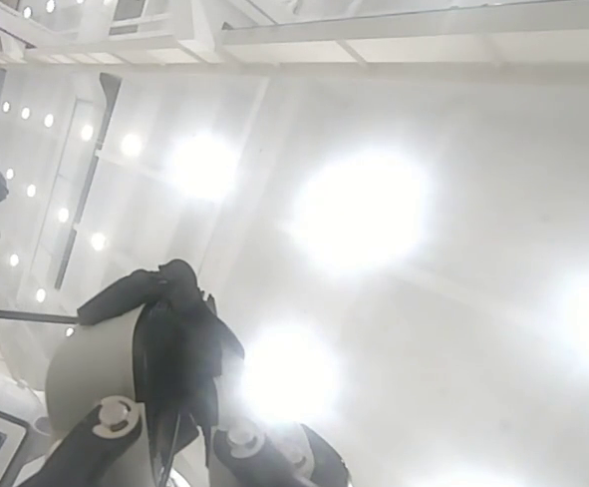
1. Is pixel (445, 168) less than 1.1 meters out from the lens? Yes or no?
no
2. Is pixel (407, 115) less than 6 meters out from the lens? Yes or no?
yes
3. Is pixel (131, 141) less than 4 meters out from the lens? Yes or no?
no
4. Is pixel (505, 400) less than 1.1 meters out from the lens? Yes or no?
no
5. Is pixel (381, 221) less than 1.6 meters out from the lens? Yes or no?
no
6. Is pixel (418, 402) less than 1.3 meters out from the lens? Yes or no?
no
